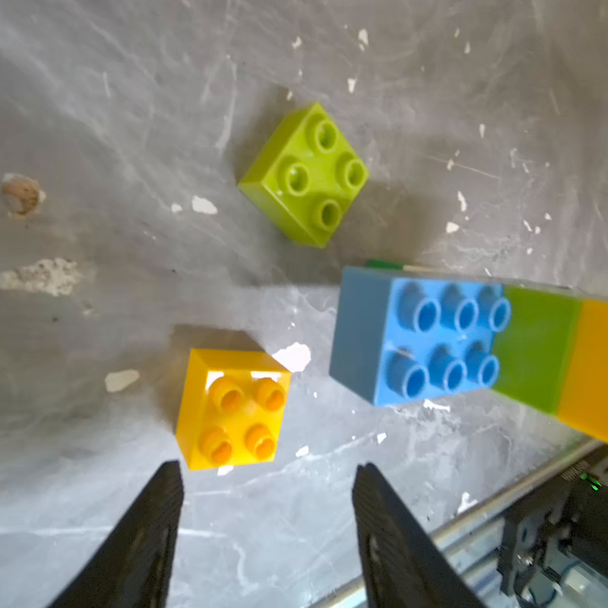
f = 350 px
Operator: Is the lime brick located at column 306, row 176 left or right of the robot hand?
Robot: Right, as far as I can tell.
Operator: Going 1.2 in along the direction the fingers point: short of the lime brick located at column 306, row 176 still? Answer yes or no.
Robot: yes
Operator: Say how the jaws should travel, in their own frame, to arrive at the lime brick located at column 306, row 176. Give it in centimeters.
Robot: The hand-frame displacement from the fingertips to the lime brick located at column 306, row 176 is 1.4 cm to the right, 6.8 cm up and 4.9 cm forward.
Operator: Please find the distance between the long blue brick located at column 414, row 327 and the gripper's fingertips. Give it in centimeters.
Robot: Distance is 5.6 cm.
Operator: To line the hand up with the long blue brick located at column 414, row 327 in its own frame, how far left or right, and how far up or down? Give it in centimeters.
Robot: Move 3.8 cm to the right and 4.0 cm up.
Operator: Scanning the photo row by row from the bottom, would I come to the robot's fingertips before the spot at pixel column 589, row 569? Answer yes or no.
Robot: No.
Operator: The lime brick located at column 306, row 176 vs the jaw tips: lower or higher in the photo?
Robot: In the photo, the lime brick located at column 306, row 176 appears higher than the jaw tips.
